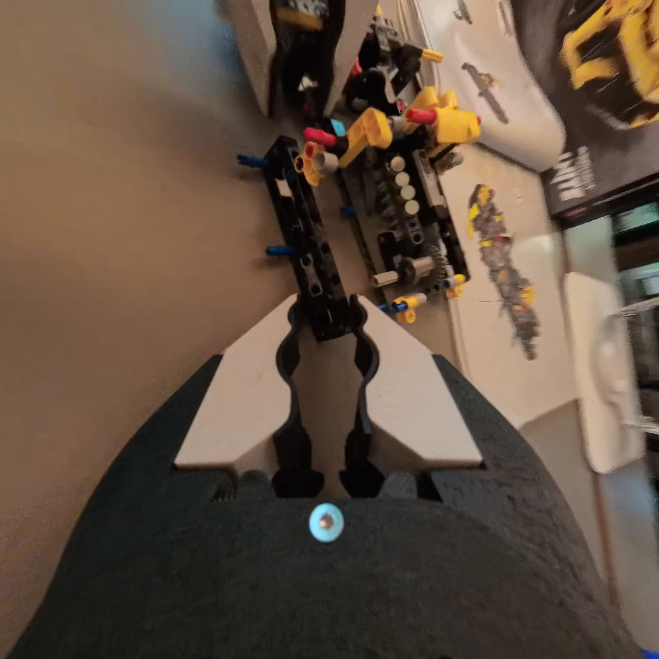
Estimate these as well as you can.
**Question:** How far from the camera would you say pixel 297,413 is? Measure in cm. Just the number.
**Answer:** 7.5

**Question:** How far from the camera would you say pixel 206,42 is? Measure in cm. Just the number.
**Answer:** 15.0

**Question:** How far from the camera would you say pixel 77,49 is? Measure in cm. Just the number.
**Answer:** 12.1

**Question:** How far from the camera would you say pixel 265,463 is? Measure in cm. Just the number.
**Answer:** 6.9

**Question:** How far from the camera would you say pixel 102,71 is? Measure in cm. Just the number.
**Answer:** 12.4

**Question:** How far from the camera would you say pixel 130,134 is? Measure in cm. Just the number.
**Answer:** 12.6

